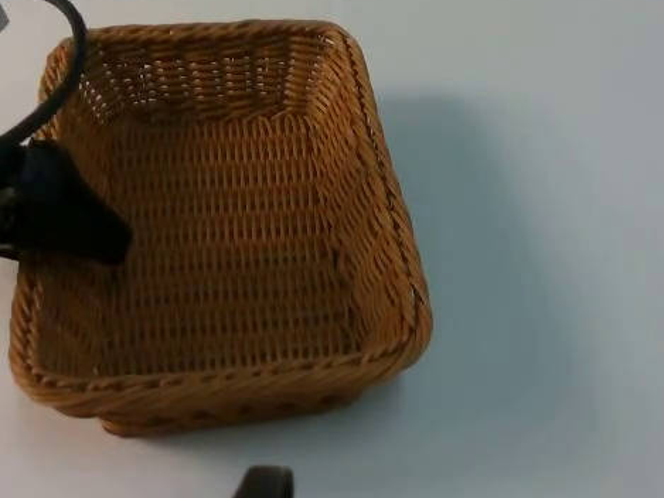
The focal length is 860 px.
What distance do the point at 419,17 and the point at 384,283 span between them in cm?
33.3

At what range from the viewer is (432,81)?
2.128 feet

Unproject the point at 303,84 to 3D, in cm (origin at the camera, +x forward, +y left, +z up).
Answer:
(58.8, 1.9, 11.1)

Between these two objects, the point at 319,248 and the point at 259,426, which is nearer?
the point at 259,426

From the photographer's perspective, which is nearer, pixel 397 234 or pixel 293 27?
pixel 397 234

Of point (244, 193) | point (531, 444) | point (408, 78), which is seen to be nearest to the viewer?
point (531, 444)

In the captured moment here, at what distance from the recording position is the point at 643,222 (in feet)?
1.801

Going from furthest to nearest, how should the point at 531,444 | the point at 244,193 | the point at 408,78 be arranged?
the point at 408,78
the point at 244,193
the point at 531,444

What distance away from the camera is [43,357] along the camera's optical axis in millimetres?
391

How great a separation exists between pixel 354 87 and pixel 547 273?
0.161 m

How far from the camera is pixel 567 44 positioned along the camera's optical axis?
2.247ft

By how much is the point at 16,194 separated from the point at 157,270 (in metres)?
0.131

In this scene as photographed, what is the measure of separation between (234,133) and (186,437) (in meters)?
0.237

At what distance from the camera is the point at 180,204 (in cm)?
54.6

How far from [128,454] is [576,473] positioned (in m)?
0.224

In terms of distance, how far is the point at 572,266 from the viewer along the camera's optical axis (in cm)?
52.2

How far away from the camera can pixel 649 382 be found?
46.4 centimetres

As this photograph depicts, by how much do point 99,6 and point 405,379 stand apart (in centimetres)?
42.9

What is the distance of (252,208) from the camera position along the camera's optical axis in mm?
545

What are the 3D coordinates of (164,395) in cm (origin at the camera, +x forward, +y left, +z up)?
(38.1, 7.4, -6.5)

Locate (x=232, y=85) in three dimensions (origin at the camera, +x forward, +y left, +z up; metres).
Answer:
(0.586, 0.066, 0.109)

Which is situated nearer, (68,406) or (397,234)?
(68,406)

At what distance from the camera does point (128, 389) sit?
1.245ft
